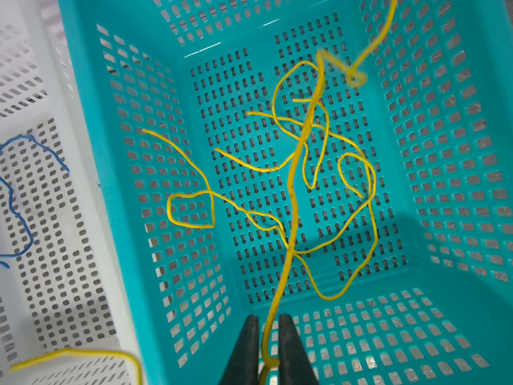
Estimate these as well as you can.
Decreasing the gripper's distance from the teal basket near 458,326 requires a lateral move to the right.
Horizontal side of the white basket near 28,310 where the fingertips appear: right
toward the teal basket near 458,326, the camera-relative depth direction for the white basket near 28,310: closer
